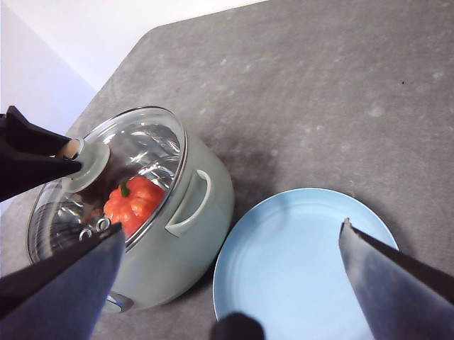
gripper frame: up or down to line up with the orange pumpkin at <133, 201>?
Down
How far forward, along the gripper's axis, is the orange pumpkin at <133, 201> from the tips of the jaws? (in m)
Around 0.244 m
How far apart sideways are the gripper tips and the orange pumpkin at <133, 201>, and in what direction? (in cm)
Left by 12.4 cm
